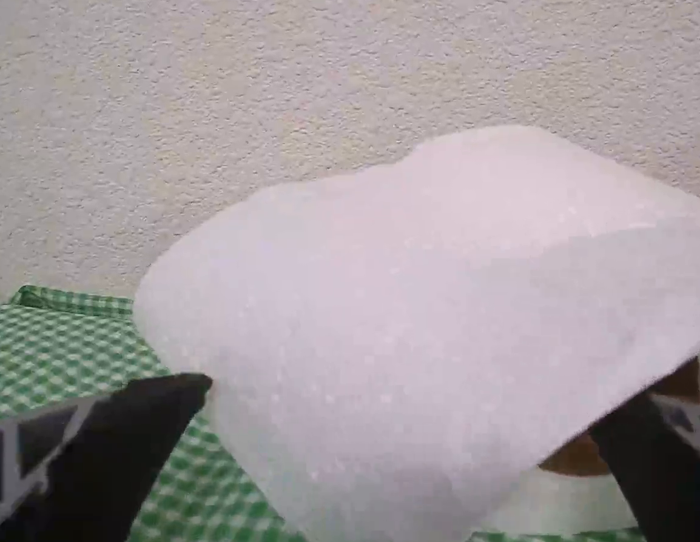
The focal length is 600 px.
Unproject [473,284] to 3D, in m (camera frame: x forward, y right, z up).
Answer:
(0.105, 0.022, -0.003)

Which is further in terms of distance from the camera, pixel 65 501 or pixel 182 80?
pixel 182 80

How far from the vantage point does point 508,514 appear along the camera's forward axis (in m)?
0.138

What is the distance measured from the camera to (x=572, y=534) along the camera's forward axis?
140mm

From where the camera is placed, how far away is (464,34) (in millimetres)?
255

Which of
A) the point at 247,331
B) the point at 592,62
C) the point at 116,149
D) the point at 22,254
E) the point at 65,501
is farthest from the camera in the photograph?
the point at 22,254

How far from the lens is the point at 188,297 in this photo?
0.133 meters

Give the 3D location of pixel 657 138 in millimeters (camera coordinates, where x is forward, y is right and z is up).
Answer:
(274, 152, 65)

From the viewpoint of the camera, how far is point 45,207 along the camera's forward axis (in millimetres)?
292

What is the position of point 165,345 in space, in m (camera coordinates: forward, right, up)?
(0.137, -0.043, -0.017)

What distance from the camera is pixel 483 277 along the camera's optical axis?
0.345 feet

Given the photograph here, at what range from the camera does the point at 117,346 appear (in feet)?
0.680

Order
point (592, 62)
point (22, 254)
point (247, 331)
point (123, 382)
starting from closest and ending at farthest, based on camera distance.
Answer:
point (247, 331) < point (123, 382) < point (592, 62) < point (22, 254)

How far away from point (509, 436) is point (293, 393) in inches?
1.60

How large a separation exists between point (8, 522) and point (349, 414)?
0.166 ft

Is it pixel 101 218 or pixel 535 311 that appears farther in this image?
pixel 101 218

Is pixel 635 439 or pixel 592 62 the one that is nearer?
pixel 635 439

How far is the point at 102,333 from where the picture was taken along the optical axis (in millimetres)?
217

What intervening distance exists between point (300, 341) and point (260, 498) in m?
0.050

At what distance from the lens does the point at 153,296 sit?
14.3 centimetres

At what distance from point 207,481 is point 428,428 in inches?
3.00
